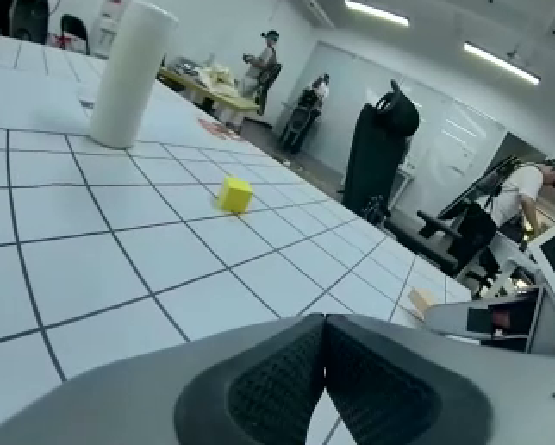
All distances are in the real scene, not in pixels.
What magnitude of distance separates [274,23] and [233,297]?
5463 mm

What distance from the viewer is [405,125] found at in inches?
37.79

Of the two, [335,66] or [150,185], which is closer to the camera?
[150,185]

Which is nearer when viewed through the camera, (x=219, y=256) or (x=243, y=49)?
(x=219, y=256)

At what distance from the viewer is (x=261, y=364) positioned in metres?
0.080

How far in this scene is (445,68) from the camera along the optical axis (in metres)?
3.691

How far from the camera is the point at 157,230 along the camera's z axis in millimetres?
221

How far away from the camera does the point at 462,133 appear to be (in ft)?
12.148

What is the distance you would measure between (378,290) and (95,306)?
10.62 inches

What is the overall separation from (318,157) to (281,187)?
4970 mm

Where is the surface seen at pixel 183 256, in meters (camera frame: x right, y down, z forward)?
(-0.076, 0.028, 0.210)

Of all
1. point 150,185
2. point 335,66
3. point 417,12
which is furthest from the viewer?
point 335,66

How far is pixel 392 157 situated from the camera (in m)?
1.043

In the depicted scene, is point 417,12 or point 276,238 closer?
point 276,238

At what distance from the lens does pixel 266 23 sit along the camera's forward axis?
3.996m

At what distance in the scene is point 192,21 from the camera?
3123mm

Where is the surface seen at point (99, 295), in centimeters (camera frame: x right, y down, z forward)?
(-10.8, 4.6, 14.6)

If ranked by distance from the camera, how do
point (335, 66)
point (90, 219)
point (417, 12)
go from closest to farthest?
point (90, 219) < point (417, 12) < point (335, 66)

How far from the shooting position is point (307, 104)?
173.20 inches

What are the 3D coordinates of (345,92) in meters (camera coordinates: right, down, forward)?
(1.345, -2.667, 4.766)

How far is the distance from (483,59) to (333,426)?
5751mm

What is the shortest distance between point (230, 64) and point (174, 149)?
178.95 inches

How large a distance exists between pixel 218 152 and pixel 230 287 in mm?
321
